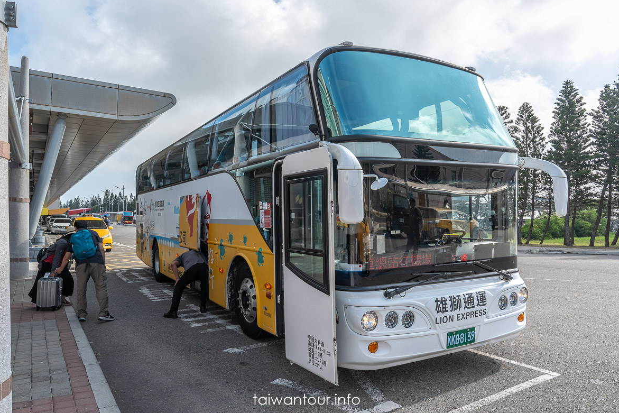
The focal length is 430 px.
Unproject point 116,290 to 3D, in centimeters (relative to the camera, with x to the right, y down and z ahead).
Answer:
(-487, 210, 1072)

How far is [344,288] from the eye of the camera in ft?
13.3

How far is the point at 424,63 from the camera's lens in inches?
203

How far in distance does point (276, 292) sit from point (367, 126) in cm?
231

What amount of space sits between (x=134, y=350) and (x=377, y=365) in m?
3.65

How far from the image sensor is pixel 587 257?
2163cm

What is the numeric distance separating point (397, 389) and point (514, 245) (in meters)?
2.18

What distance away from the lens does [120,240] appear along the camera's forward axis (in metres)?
31.2

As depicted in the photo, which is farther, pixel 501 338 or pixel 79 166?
pixel 79 166

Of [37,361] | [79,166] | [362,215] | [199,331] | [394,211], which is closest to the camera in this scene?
[362,215]

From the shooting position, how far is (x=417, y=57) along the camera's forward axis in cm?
515

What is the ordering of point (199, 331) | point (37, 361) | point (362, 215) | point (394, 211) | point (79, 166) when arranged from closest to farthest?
1. point (362, 215)
2. point (394, 211)
3. point (37, 361)
4. point (199, 331)
5. point (79, 166)

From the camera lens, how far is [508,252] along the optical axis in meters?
4.98

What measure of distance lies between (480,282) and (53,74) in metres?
17.2

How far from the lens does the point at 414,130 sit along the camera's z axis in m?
4.51

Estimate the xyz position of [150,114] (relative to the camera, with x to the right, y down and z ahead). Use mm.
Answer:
(-6748, -3901, 18085)

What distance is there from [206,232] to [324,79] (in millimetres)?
4293

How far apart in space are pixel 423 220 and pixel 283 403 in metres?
2.30

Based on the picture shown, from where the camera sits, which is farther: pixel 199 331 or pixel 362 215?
pixel 199 331

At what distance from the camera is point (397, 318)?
4.04 metres

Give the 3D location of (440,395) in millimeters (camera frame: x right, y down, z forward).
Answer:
(1284, 1861, 4201)

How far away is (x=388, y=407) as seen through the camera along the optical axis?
3965mm

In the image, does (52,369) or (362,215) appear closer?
(362,215)
